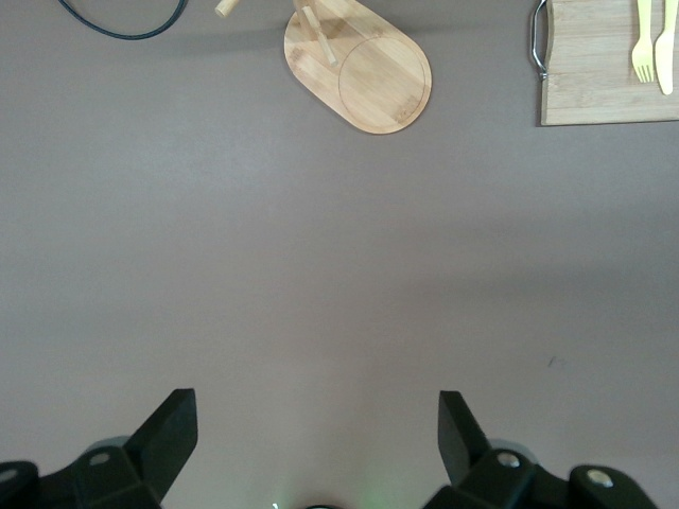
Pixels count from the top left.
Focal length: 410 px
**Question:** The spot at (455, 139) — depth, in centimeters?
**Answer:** About 58.8 cm.

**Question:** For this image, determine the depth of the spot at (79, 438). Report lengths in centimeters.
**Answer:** About 68.2 cm.

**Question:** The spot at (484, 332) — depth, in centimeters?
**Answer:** About 63.6 cm.

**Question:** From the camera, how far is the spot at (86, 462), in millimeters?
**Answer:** About 103 mm.

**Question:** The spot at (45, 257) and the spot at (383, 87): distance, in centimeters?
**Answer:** About 57.0 cm.

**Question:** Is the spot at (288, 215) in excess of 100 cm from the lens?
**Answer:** No.

